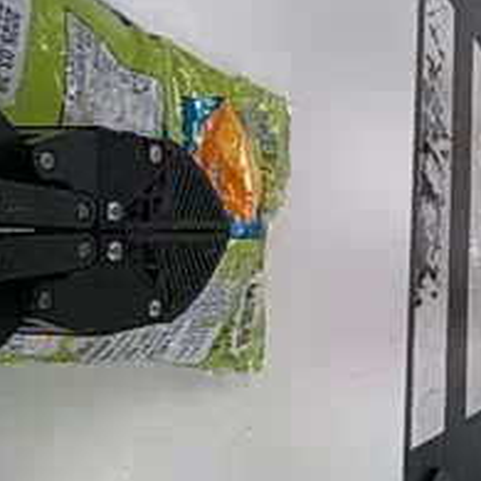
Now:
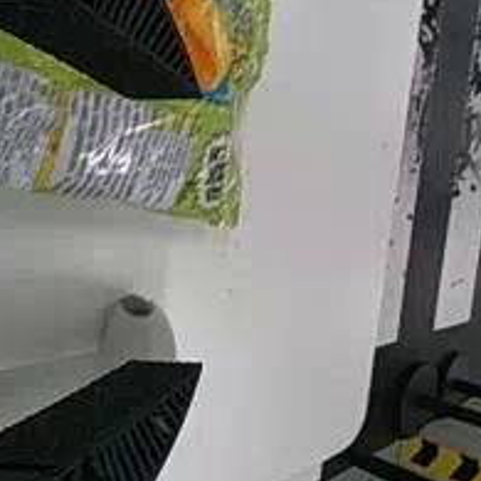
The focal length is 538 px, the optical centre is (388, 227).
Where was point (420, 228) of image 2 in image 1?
hidden
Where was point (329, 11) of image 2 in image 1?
[335, 227]
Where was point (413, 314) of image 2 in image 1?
hidden
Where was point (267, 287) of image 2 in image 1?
out of view
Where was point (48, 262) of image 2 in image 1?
out of view
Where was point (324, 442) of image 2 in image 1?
out of view
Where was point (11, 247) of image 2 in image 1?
out of view
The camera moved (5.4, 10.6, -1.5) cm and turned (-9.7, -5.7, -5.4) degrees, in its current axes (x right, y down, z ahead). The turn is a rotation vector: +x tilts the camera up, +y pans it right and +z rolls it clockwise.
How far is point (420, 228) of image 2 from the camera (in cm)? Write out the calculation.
In image 1: hidden, so can't triangulate
Estimated depth ≈ 221.0 cm
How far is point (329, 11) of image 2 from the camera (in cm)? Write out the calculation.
In image 1: (335, 227)
Lens distortion: small
With the camera's turn undone = (335, 227) rotated by (9.7, 5.7, 5.4) degrees = (393, 133)
Disparity in y = 133 - 11 = 122 px
Pixels from centre = 133 - 227 = -94 px
Depth = (focal length * move down - pixels from centre * move ahead) / disparity = (538 * 10.6 - (-94) * (-1.5)) / 122 = (5702.8 - 141) / 122 = 5561.8 / 122 = 45.6 cm
